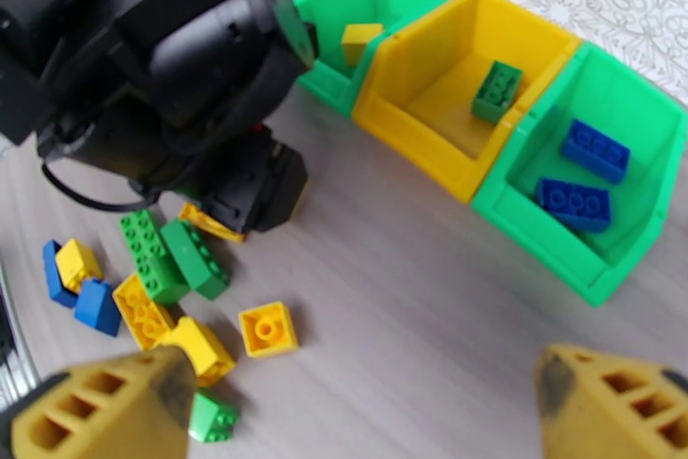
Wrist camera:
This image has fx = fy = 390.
(1) In a per-half count of items, which half's total, right or left, does the green lego at (205, 276) add to?
Solution: Left.
(2) Keeping the blue lego at (587, 148) visible while masking the yellow lego at (267, 329), from which side of the image should a card slide in: left or right?
Solution: Left.
(3) To nest the blue lego at (587, 148) onto the green lego at (205, 276), which horizontal direction must the blue lego at (587, 148) move as the camera sees it: right or left?
Solution: Left.
(4) Sorting by position in the frame with the highest in the image listed first, which of the blue lego at (587, 148) or the yellow lego at (267, 329) comes first?
Solution: The blue lego.
(5) Sweeping your gaze up the frame from its lower edge, which would you notice first, the green lego at (205, 276) or the blue lego at (587, 148)?
Solution: The green lego.
